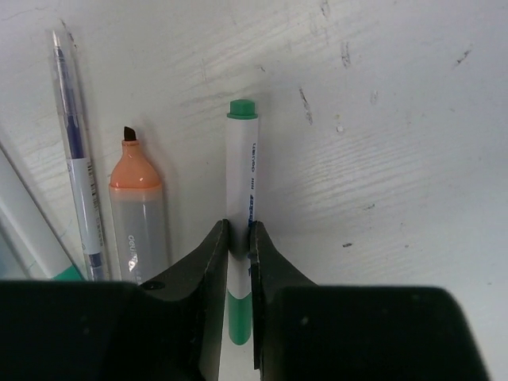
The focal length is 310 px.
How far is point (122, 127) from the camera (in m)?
0.142
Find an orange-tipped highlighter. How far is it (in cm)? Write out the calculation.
Pixel: (135, 184)
Opposite edges: (112, 207), (163, 202)
Apparent size = √((163 - 112)² + (207 - 202)²) = 51 px
Real size ≈ 2.4 cm
Distance from the camera = focal length · real size / apparent size = 310 · 2.4 / 51 = 14.6 cm
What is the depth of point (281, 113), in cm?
13.5
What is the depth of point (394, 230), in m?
0.150
